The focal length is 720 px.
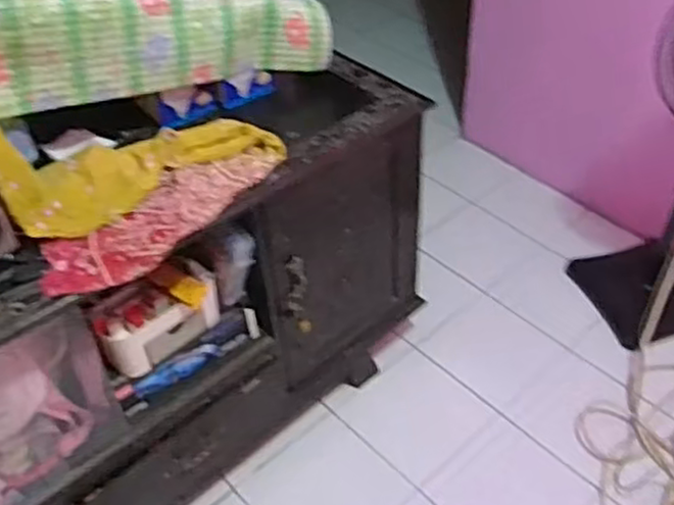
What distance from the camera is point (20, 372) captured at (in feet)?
3.82

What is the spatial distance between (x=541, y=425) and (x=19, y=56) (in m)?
1.34

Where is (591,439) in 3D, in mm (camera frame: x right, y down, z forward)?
(611, 445, 1680)

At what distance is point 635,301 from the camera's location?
6.401 ft

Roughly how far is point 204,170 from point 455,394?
89.2 centimetres

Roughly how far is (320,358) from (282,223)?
426 mm

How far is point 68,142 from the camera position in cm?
134.1

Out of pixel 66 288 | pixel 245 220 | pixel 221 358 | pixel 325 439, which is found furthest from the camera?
pixel 325 439

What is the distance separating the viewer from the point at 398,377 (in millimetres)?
1826

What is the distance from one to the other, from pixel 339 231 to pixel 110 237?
45.8cm

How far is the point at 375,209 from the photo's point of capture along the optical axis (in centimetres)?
147.8

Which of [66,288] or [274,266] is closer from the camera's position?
[66,288]

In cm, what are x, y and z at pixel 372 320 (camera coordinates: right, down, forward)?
(8.7, 15.8, 167.1)

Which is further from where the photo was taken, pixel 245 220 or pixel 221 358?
pixel 221 358

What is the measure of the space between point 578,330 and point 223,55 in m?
1.18

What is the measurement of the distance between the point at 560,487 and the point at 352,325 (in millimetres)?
583

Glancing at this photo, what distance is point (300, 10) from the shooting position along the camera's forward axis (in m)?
1.37

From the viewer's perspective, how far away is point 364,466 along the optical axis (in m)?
1.66

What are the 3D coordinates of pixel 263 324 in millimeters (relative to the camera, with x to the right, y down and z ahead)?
(-142, 145, 1469)

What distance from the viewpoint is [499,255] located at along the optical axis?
2.06m

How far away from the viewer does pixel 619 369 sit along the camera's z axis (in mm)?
1782

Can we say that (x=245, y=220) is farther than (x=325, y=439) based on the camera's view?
No

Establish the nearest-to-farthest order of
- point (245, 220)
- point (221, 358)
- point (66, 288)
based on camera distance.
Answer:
point (66, 288) < point (245, 220) < point (221, 358)
